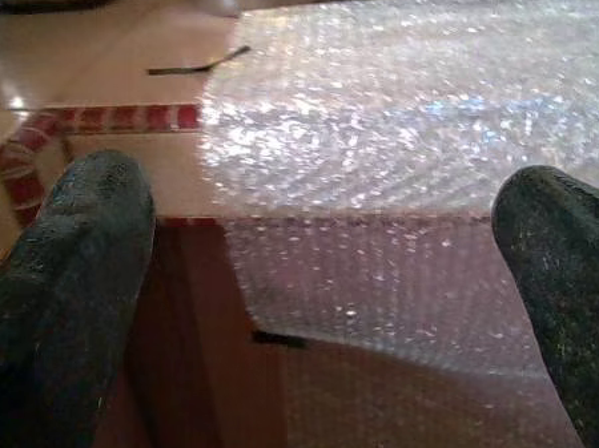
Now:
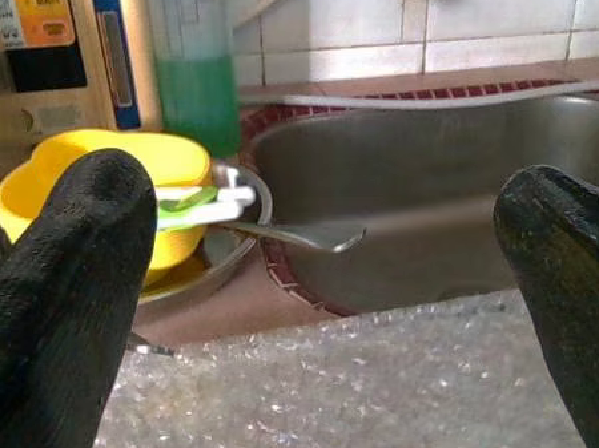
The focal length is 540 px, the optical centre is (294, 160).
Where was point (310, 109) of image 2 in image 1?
out of view
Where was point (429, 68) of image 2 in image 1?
out of view
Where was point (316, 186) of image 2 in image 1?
hidden
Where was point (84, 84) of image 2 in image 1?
out of view
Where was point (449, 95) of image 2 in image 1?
out of view
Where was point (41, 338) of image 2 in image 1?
on the gripper
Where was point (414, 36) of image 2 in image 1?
out of view
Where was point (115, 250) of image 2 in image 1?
on the gripper
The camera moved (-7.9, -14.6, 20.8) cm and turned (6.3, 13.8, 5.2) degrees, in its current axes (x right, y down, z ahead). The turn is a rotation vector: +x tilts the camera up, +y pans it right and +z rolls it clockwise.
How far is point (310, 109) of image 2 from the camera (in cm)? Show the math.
Same point in image 1: out of view, so can't triangulate
Estimated depth ≈ 54.6 cm
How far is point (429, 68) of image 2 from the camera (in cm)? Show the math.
Same point in image 1: out of view, so can't triangulate
Estimated depth ≈ 63.8 cm
